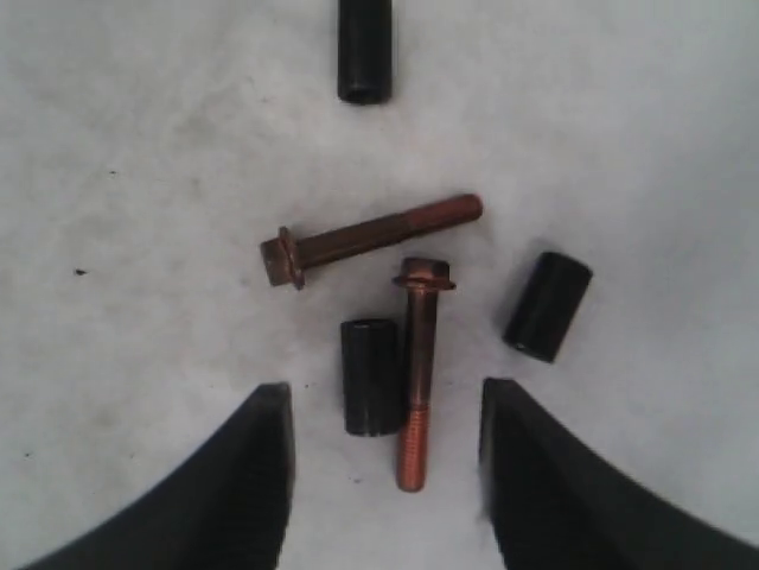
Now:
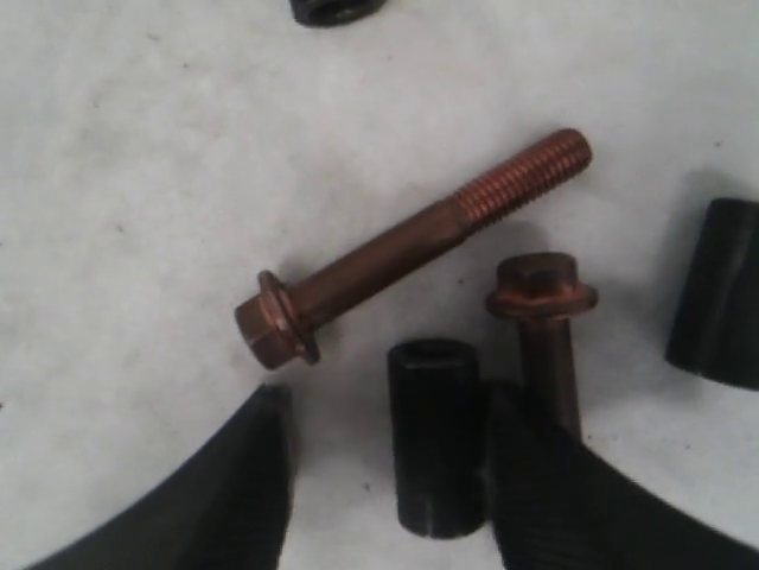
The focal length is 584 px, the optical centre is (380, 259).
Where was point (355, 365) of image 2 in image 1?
[319, 304]
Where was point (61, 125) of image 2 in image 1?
[178, 112]
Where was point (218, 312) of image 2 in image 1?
[242, 248]
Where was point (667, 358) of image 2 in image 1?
[503, 338]
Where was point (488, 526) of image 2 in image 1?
on the gripper
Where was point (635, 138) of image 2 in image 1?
[507, 210]
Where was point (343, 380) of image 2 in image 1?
[309, 312]
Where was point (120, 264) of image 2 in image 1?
[188, 204]
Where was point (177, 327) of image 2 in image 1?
[212, 252]
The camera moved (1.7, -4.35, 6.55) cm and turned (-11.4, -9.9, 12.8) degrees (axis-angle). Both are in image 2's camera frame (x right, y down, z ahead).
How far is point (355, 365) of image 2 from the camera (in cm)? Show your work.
In image 1: (319, 304)
Lens distortion: small
With the camera's turn undone = (319, 304) rotated by (11.4, 9.9, -12.8) degrees = (418, 189)
Shift in y = 189 - 365 = -176 px
Pixels from centre = 189 - 259 = -70 px
Depth = (focal length * move down - pixels from centre * move ahead) / shift = (584 * (-4.35) - (-70) * 6.55) / (-176) = (-2540.4 - (-458.5)) / (-176) = -2081.9 / (-176) = 11.8 cm
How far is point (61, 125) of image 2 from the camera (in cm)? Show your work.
In image 1: (178, 112)
Lens distortion: small
With the camera's turn undone = (178, 112) rotated by (11.4, 9.9, -12.8) degrees = (236, 31)
Shift in x = 236 - 61 = 175 px
Pixels from centre = 236 - 380 = -144 px
Depth = (focal length * move right - pixels from centre * move ahead) / shift = (584 * 1.7 - (-144) * 6.55) / 175 = (992.8 - (-943.2)) / 175 = 1936 / 175 = 11.1 cm
